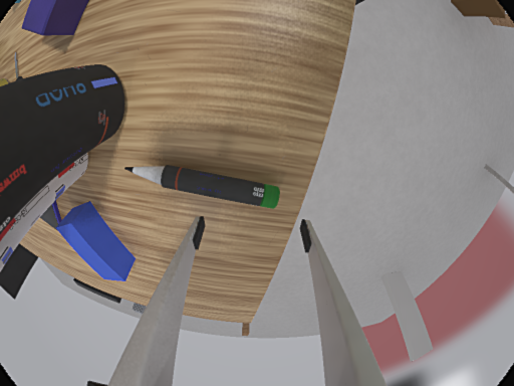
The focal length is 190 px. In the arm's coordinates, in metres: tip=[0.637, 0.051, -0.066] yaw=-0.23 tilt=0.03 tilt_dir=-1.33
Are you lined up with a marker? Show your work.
Marker: at (211, 185)
Where the gripper would land: (253, 196)
Error right in the picture ≈ -0.024 m
Error up in the picture ≈ 0.017 m
Picture right, in the arm's axes = (cos(yaw), sin(yaw)) = (cos(-0.23), sin(-0.23)) = (0.974, -0.228)
Picture up, in the arm's axes = (-sin(yaw), cos(yaw)) = (0.228, 0.974)
Move = error right × picture right + error up × picture up = -0.024 × (0.974, -0.228) + 0.017 × (0.228, 0.974) = (-0.019, 0.022) m
Target = tip + move = (0.637, 0.051) + (-0.019, 0.022) = (0.618, 0.073) m
Length of the move = √((-0.019)² + 0.022²) = 0.029 m
Lined up (within 0.02 m)? 0.029 ≥ 0.02, so no
